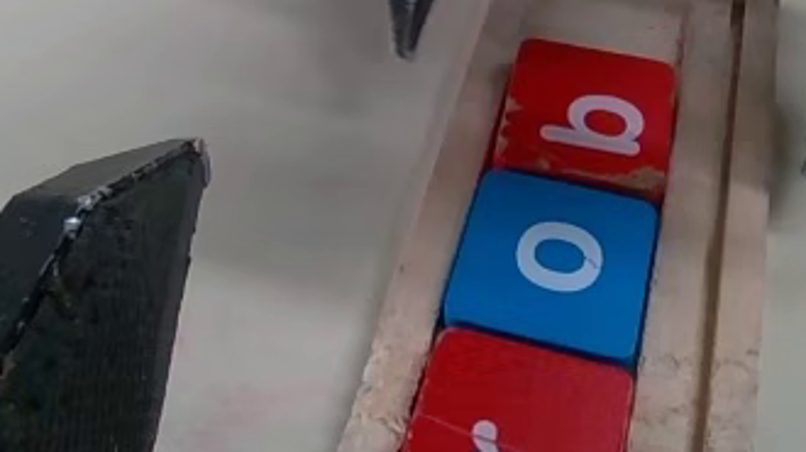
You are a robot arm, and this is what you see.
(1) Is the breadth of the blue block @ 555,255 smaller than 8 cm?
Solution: yes
